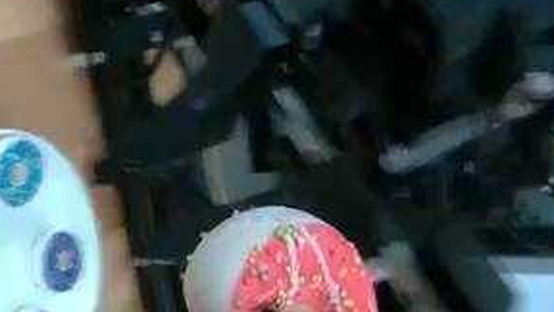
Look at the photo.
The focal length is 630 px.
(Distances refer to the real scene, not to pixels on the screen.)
The distance from the point at 295,218 to the point at 349,39 is 12.9 cm.
The distance between the lens and the point at 295,218 is 11.3 cm.
The distance of the point at 75,24 from the point at 152,241 is about 21.2 cm.
